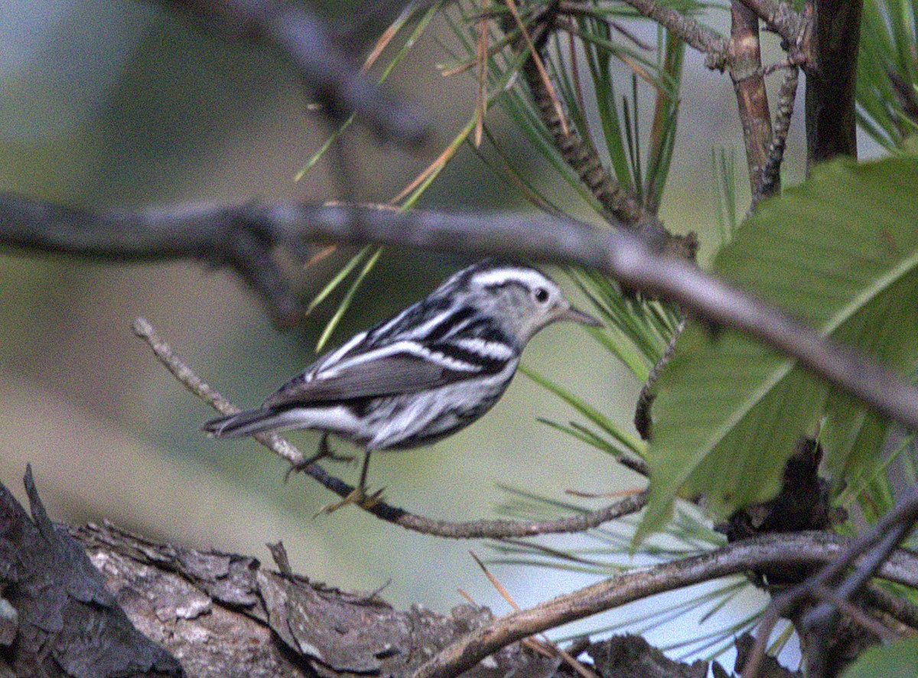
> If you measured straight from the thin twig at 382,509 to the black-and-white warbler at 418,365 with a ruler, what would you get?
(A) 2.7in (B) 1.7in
(A)
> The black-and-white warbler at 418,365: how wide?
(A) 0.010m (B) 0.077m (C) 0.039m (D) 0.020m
(C)
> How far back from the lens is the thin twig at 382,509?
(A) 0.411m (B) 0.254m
(A)
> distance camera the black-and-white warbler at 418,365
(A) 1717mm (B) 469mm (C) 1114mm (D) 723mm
(B)
